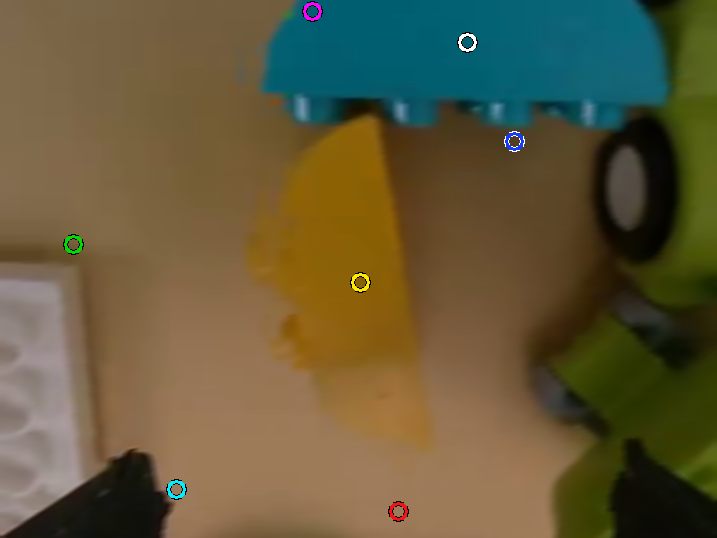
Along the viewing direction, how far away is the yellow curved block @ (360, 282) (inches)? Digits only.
4.4
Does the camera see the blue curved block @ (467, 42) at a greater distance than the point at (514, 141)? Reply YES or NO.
NO
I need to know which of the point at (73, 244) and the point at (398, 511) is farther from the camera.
point at (398, 511)
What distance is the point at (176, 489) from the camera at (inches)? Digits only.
6.3
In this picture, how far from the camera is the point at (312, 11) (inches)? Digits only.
3.8
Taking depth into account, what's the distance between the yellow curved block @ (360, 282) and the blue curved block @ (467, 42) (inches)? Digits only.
1.8
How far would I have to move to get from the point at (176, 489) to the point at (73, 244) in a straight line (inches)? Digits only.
2.7
